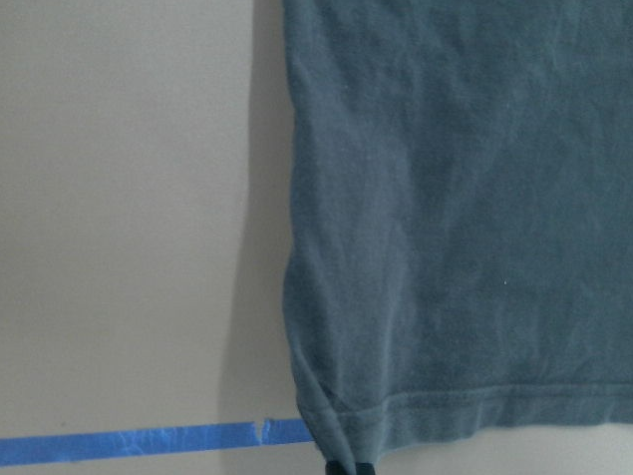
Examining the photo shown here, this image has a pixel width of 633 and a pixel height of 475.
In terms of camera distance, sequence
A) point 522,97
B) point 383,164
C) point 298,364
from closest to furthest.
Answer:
point 298,364 < point 383,164 < point 522,97

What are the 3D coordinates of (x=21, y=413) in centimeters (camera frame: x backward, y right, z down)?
(-16.2, -10.4, 6.2)

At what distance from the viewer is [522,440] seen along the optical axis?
22.0 cm

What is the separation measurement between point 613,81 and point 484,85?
0.076 meters

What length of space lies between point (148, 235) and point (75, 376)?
0.057 meters

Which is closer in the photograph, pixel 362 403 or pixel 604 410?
pixel 362 403

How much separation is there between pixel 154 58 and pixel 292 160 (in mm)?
62

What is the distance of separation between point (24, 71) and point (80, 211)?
0.165 feet

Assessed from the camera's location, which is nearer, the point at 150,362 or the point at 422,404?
the point at 150,362

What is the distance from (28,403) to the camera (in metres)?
0.162

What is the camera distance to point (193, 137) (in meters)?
0.174

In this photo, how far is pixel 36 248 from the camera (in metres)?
0.161

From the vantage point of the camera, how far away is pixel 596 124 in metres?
0.225

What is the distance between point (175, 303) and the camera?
174 mm

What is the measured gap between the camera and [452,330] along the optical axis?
0.665 ft

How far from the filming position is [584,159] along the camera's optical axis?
22.4cm

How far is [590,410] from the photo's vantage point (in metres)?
0.228

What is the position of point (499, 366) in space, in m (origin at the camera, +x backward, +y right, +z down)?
(-0.209, 0.083, 0.058)

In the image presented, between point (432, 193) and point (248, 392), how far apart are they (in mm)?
112

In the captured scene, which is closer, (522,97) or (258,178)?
(258,178)

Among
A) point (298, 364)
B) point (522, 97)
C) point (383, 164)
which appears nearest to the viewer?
point (298, 364)

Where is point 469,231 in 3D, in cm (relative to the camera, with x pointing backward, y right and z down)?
(-20.6, 6.8, -0.3)

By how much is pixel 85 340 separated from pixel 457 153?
0.542 ft
